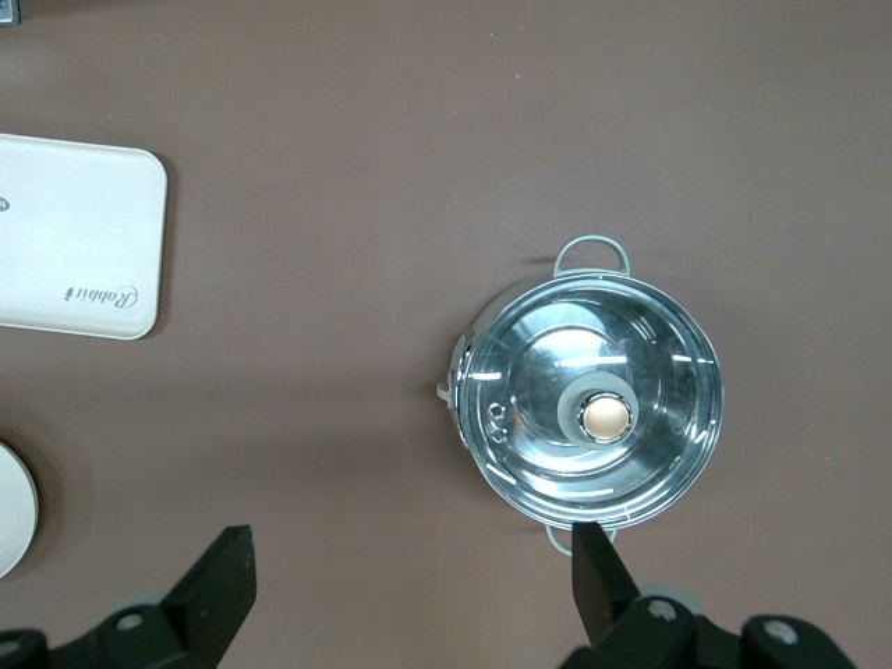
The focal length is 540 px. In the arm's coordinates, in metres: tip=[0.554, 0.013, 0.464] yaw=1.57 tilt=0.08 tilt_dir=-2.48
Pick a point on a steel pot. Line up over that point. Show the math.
Steel pot: pixel (580, 390)
Where the gripper would land: (453, 376)
Error right in the picture ≈ 0.111 m
Error up in the picture ≈ -0.006 m
Picture right, in the arm's axes = (cos(yaw), sin(yaw)) = (cos(1.57), sin(1.57)) = (0.001, 1.000)
Picture up, in the arm's axes = (-sin(yaw), cos(yaw)) = (-1.000, 0.001)
Move = error right × picture right + error up × picture up = 0.111 × (0.001, 1.000) + (-0.006) × (-1.000, 0.001) = (0.006, 0.111) m
Target = tip + move = (0.554, 0.013) + (0.006, 0.111) = (0.560, 0.124) m
Length of the move = √(0.006² + 0.111²) = 0.111 m
Lined up to begin with (within 0.02 m)? 0.111 ≥ 0.02, so no
